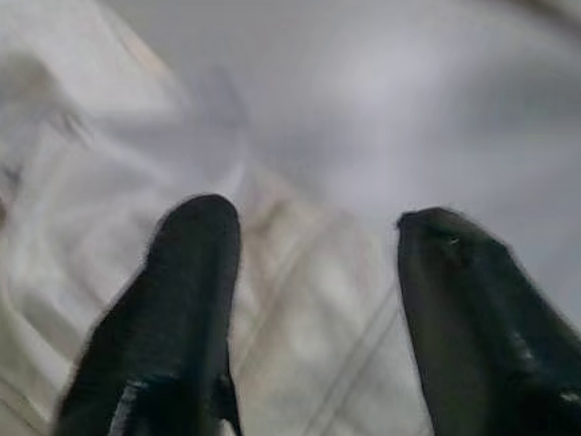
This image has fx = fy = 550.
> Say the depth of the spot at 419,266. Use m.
0.092
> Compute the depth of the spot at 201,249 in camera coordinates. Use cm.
7.9
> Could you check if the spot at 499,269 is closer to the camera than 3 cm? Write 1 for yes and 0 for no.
0
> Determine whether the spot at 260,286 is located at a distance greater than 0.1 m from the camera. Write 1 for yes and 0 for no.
1
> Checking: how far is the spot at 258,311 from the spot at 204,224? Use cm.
15.4
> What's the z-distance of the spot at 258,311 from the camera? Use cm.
23.5
